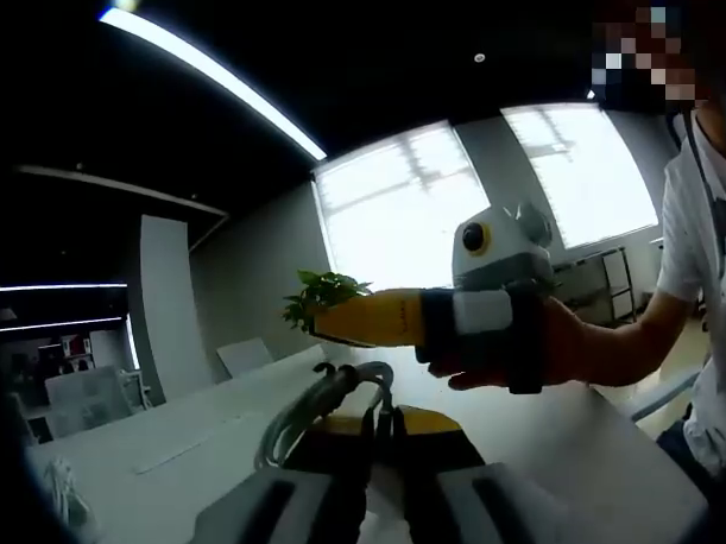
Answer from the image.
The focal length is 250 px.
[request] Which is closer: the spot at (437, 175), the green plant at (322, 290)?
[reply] green plant at (322, 290)
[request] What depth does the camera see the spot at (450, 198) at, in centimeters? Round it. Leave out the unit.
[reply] 243
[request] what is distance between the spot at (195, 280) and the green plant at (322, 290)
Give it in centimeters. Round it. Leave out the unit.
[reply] 397
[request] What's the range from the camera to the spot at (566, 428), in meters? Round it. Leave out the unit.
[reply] 0.14
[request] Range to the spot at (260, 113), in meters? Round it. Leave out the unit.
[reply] 1.63
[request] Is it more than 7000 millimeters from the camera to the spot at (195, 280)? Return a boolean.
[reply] False
